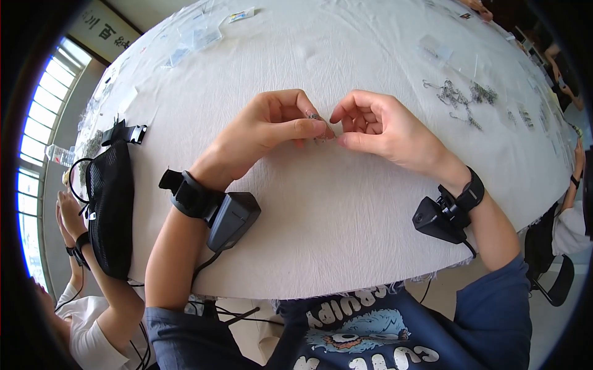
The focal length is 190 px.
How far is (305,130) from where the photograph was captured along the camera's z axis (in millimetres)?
160

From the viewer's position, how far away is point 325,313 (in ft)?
1.051

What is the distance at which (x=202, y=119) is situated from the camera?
0.236 metres

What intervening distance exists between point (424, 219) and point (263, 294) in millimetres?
191

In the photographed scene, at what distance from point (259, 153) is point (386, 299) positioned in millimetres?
334

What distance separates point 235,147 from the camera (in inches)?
5.99

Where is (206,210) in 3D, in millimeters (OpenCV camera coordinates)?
(-101, 18, 170)

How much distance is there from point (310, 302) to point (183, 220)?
1.010ft

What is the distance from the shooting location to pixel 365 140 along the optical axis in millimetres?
163

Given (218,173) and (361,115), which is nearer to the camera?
(218,173)

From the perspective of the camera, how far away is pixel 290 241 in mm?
201

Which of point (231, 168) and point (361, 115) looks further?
point (361, 115)

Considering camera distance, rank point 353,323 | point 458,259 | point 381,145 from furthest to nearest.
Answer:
point 353,323 > point 458,259 > point 381,145

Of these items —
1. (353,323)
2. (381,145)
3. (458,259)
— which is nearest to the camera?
(381,145)

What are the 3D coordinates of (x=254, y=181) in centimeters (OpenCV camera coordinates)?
(-6.2, -1.3, 21.4)

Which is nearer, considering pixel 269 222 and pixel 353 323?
pixel 269 222

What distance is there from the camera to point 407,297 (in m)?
0.255

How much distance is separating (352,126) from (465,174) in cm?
13.1

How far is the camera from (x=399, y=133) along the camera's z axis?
0.145 meters

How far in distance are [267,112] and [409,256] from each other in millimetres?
216

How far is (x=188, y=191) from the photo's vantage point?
0.152m

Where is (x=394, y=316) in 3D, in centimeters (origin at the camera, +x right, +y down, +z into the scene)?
(15.0, 21.6, 25.4)

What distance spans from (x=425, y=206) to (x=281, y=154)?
0.167 meters
